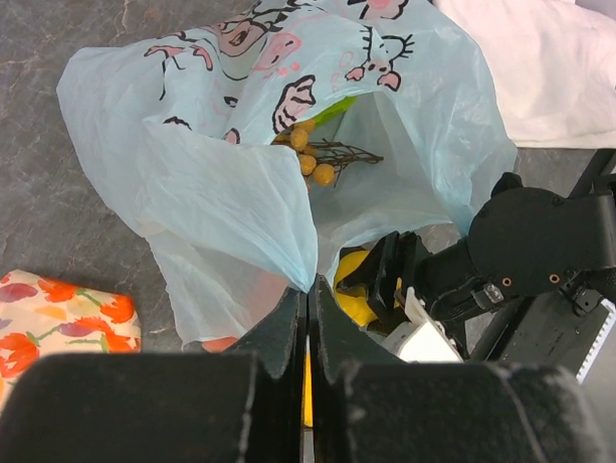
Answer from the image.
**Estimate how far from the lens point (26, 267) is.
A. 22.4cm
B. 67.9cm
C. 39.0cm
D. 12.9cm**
C

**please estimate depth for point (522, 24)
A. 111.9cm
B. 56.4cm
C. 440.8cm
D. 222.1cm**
B

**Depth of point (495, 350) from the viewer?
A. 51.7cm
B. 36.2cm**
A

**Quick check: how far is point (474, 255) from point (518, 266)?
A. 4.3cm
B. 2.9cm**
B

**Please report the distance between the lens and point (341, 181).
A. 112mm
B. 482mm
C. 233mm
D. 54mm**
B

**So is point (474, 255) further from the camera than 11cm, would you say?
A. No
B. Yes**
B

